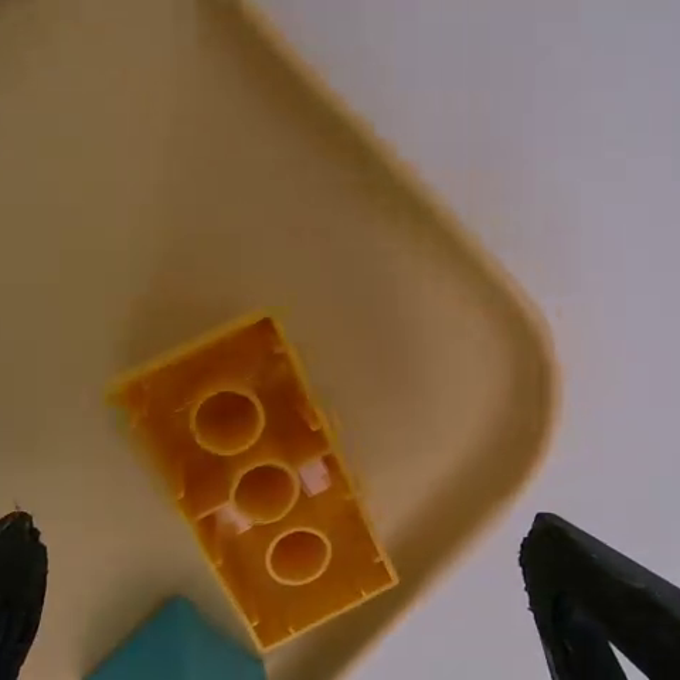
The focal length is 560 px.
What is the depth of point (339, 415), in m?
0.12
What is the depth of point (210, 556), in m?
0.10
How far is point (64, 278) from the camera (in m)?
0.11
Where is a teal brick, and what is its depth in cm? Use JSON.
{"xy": [176, 652], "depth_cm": 12.1}
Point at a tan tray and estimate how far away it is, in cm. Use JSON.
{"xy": [497, 276], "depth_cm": 12.2}
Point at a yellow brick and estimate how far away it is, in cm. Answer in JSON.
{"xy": [267, 493], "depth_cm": 10.5}
